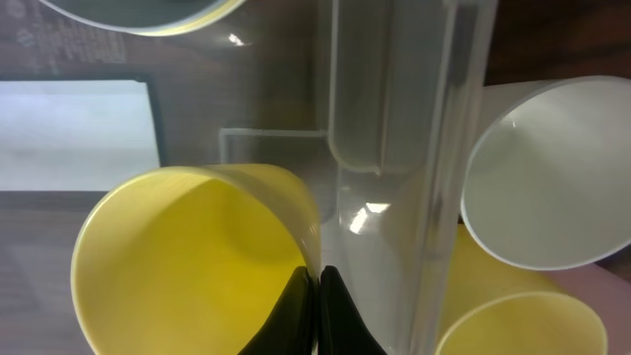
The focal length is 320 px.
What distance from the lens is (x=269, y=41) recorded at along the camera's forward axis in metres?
0.181

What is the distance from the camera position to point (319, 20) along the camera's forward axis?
6.97 inches

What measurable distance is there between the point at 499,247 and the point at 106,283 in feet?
0.508

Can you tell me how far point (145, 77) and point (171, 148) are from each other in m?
0.045

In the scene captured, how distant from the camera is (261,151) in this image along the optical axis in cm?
20.3

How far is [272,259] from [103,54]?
0.155 meters

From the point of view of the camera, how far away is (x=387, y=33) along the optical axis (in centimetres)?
17.8

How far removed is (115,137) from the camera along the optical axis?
203 mm

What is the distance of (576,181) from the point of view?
147 millimetres

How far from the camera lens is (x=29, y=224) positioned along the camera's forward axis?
0.227 metres

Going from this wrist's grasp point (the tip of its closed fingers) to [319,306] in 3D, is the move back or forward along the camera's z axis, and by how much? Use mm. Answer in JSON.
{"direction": "back", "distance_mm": 20}

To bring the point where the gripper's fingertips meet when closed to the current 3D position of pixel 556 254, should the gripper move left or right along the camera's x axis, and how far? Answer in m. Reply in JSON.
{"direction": "right", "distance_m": 0.102}

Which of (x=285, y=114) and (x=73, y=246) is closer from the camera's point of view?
(x=285, y=114)

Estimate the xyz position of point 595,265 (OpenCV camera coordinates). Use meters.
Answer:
(0.198, 0.063, 0.221)

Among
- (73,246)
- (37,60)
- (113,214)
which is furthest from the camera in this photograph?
(73,246)

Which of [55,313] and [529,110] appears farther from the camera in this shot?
[55,313]

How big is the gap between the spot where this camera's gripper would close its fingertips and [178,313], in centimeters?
7.0

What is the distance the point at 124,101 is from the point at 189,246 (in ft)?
0.356

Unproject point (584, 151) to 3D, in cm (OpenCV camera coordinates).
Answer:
(12.3, -1.1, 14.3)

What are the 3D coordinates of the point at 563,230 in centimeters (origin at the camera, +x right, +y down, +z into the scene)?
(11.1, 2.4, 14.0)

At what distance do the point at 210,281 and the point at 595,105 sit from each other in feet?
0.581

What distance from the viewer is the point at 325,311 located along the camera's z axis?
0.228 feet

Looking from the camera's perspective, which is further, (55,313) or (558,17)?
(55,313)

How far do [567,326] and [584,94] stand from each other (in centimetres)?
11.3

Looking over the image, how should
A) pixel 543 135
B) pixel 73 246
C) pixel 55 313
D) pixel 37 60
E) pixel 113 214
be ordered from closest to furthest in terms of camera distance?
pixel 113 214 < pixel 543 135 < pixel 37 60 < pixel 73 246 < pixel 55 313

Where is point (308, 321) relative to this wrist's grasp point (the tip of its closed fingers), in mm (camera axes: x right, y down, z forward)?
(-1, -1, -22)

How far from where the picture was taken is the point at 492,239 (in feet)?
0.458
